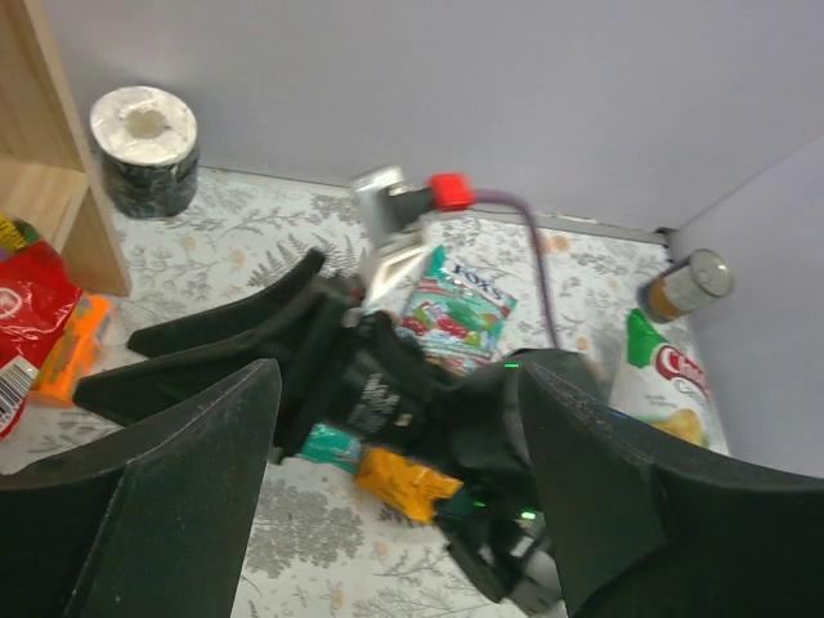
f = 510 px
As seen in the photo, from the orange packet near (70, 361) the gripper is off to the right.
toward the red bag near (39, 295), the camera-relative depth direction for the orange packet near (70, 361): closer
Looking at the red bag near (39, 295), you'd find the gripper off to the right in this shot.
